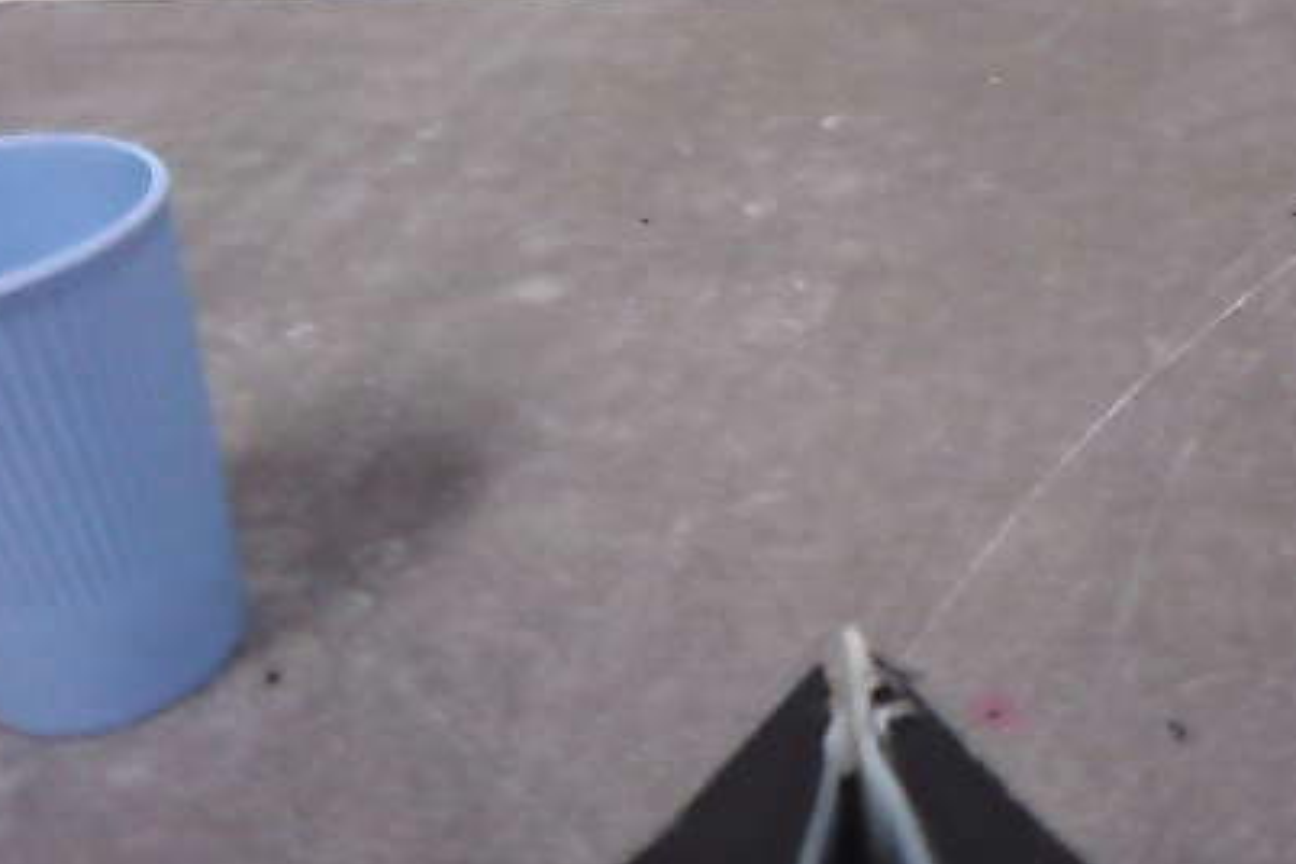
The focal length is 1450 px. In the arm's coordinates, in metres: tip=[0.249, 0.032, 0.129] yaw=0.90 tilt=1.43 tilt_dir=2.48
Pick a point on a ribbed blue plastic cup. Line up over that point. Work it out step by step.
Ribbed blue plastic cup: pixel (1, 401)
Where the gripper would land: below the picture
Gap right in the picture ≈ -0.152 m
Gap up in the picture ≈ 0.122 m
Picture right, in the arm's axes = (cos(yaw), sin(yaw)) = (cos(0.90), sin(0.90)) = (0.622, 0.783)
Picture up, in the arm's axes = (-sin(yaw), cos(yaw)) = (-0.783, 0.622)
Move = gap right × picture right + gap up × picture up = -0.152 × (0.622, 0.783) + 0.122 × (-0.783, 0.622) = (-0.190, -0.043) m
Goal = tip + move = (0.249, 0.032) + (-0.190, -0.043) = (0.059, -0.011) m
Length of the move = √((-0.190)² + (-0.043)²) = 0.195 m
Already lined up (within 0.02 m)? 0.195 ≥ 0.02, so no
